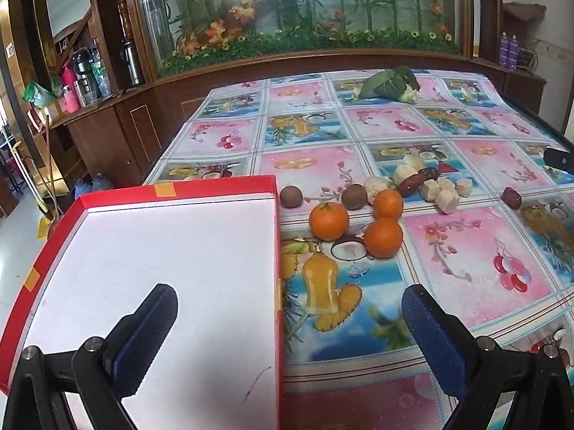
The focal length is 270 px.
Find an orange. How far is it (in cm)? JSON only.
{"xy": [327, 220], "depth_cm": 22.4}
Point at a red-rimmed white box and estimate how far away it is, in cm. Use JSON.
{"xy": [203, 406], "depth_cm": 13.0}
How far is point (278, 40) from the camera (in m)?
1.201
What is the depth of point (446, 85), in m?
0.536
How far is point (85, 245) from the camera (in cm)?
23.9
